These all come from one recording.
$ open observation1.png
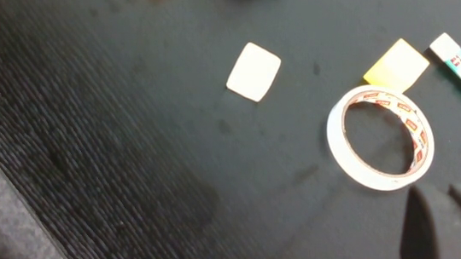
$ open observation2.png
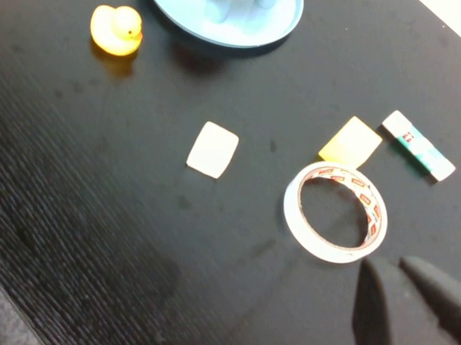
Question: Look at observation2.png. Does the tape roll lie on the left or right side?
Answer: right

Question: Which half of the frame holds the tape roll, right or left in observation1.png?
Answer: right

